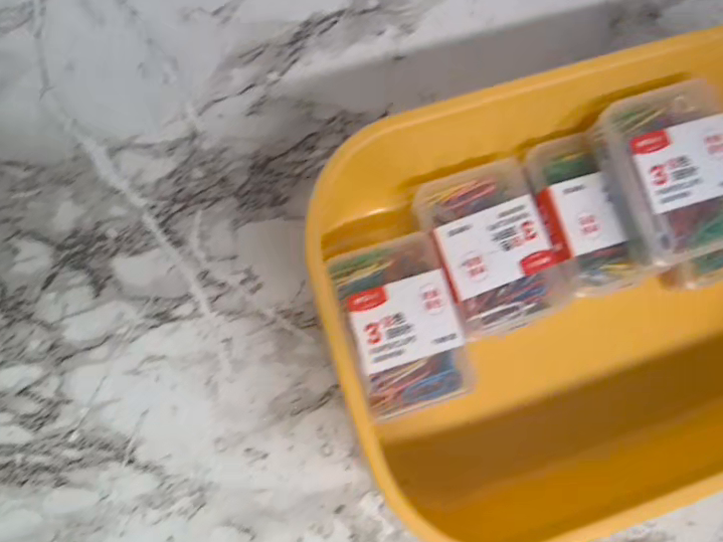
the spot at (111, 140) camera range: 300 mm
range the spot at (111, 140) to the spot at (135, 430): 124 mm
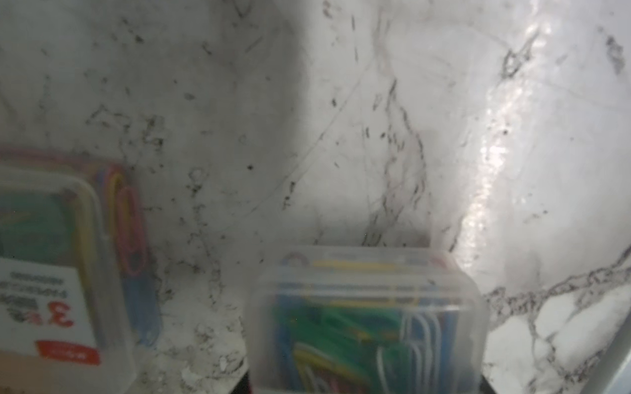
the spot at (43, 243) camera range: 91 mm
range the spot at (53, 11) to the spot at (163, 97): 29 mm
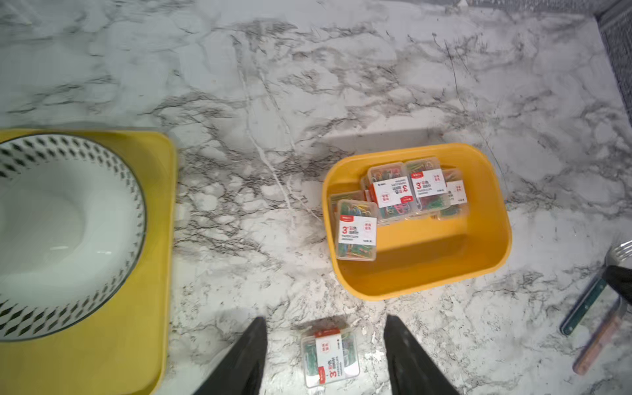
the bowl @ (67, 232) camera range: 240 mm
range the bowl @ (67, 232) to the spot at (295, 325): 274 mm
